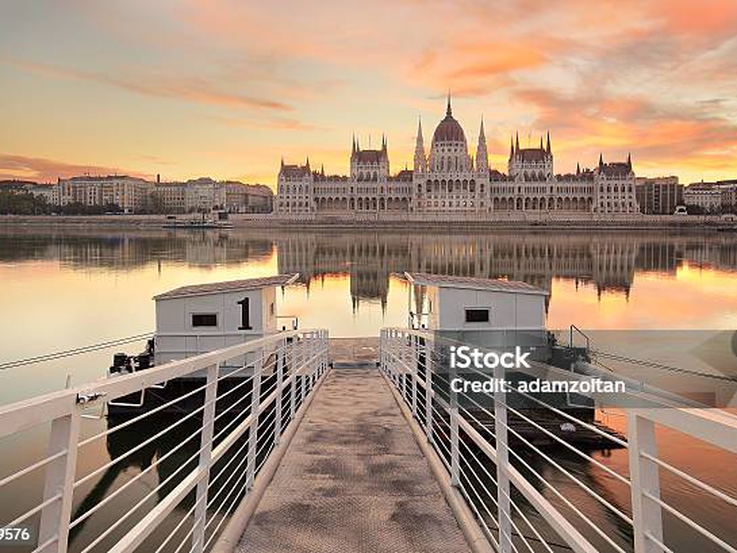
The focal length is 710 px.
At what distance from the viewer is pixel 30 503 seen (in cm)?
1045

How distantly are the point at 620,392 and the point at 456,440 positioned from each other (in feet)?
8.36

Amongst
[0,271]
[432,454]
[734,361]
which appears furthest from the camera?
[0,271]

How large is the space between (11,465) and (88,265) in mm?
59826

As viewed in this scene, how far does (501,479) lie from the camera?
407cm

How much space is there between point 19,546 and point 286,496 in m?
5.41

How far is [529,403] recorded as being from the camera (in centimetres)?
1320

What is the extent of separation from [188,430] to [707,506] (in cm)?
990

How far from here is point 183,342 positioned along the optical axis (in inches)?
635

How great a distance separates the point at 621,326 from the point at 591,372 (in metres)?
21.2

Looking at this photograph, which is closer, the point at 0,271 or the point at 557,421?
the point at 557,421

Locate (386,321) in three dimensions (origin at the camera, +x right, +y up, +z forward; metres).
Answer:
(0.86, -2.19, 34.92)

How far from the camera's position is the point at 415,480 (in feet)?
18.0

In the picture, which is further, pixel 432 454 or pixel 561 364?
pixel 561 364

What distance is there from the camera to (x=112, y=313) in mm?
36745

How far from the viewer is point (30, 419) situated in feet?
6.24

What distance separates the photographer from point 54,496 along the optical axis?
2121 millimetres

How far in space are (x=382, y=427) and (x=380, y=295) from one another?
39.3 m

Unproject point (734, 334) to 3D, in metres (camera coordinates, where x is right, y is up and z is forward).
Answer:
(15.79, -2.51, 30.87)

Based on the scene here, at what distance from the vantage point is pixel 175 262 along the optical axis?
7369 centimetres

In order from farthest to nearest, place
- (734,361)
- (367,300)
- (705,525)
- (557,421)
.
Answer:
(367,300)
(734,361)
(557,421)
(705,525)

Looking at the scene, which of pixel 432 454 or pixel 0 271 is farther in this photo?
pixel 0 271

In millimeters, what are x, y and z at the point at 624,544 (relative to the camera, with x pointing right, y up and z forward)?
(3228, -3383, 9033)
